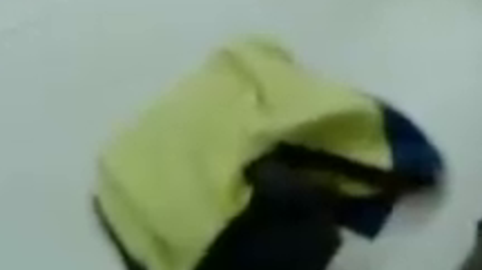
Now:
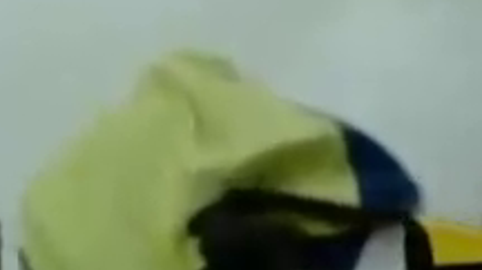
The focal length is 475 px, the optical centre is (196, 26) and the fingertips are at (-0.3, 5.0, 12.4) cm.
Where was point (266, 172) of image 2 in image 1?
[313, 136]
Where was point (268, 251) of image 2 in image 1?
[309, 205]
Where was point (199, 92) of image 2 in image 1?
[259, 70]
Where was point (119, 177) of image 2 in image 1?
[187, 137]
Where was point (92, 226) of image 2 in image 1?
[162, 175]
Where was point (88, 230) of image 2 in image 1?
[157, 179]
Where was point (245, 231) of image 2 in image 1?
[291, 186]
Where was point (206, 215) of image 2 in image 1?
[259, 166]
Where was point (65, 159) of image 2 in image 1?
[139, 123]
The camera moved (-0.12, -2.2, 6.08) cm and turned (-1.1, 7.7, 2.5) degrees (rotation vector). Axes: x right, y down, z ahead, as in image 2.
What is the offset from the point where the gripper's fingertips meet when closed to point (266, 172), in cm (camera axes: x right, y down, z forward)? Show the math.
In image 1: (313, 136)
Lens distortion: small
With the camera's turn undone = (313, 136) rotated by (1.1, -7.7, -2.5) degrees = (251, 120)
Disparity in y = 120 - 172 = -52 px
Pixels from centre = 120 - 26 = 94 px
Depth = (focal length · move down - pixels from centre · move ahead) / disparity = (475 · (-2.2) - 94 · 6.08) / (-52) = (-1045 - 571.52) / (-52) = -1616.52 / (-52) = 31.1 cm
Right of the camera ≈ 4.8 cm
Down from the camera ≈ 10.0 cm
From the fingertips = (right, down, depth) - fingertips = (4.8, 10.0, 31.1) - (-0.3, 5.0, 12.4) = (5.1, 5.0, 18.7) cm
Is that point where the fingertips would close? no
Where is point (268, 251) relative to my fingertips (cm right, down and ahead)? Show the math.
In image 1: (309, 205)
Lens distortion: too large to triangulate
Estimated depth ≈ 23.7 cm
Right of the camera ≈ 3.9 cm
Down from the camera ≈ 12.3 cm
From the fingertips = (right, down, depth) - fingertips = (3.9, 12.3, 23.7) - (-0.3, 5.0, 12.4) = (4.2, 7.3, 11.3) cm
Is that point where the fingertips would close? no
